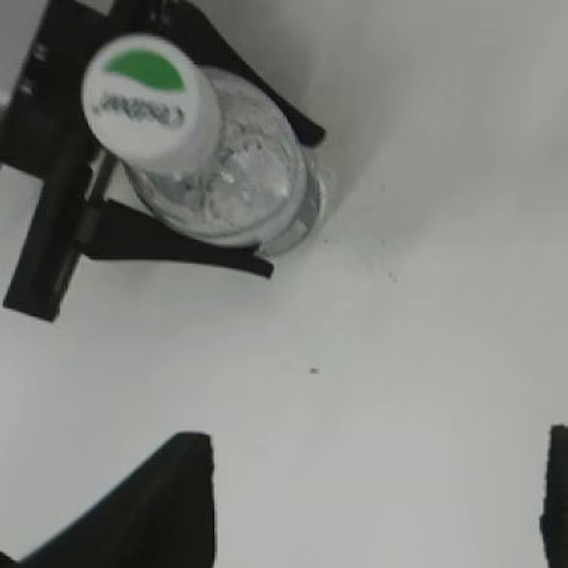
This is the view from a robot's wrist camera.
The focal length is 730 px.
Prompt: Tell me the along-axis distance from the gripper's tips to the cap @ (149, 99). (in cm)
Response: Looking down the gripper's axis, the fingertips are behind the cap @ (149, 99) by 10.1 centimeters.

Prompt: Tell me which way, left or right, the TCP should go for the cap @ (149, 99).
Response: To reach the cap @ (149, 99), the hand has to go left.

